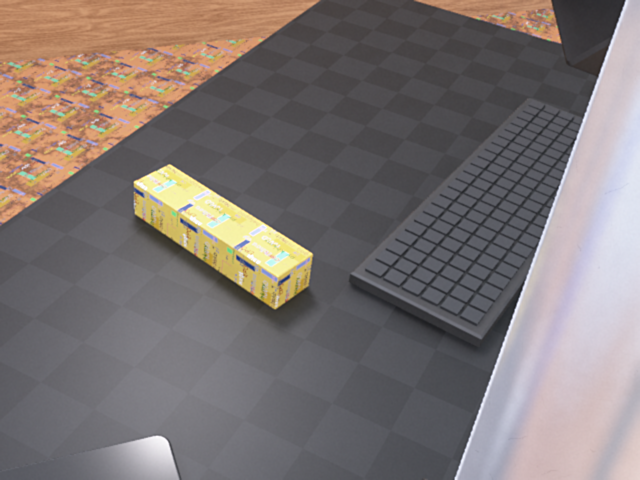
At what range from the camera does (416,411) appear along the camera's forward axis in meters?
0.651

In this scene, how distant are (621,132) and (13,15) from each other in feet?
9.484

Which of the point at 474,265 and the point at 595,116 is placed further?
the point at 474,265

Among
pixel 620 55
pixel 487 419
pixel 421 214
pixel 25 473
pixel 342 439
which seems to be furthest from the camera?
pixel 421 214

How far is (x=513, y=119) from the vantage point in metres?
1.001

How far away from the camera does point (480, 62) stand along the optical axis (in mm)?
1144

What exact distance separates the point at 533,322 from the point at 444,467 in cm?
35.0

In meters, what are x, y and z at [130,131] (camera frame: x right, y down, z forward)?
(-0.598, -0.342, 2.647)

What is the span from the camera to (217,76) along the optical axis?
103.2 cm

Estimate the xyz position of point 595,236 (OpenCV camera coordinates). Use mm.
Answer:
(86, -1, 262)

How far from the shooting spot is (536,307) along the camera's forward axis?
290 mm

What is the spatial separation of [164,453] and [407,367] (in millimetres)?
211

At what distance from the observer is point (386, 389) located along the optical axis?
66.5 cm

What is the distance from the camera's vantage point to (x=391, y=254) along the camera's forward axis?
771 mm

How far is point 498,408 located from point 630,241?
9.0cm

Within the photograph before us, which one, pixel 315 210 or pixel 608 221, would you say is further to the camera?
pixel 315 210

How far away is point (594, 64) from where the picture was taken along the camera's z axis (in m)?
0.411
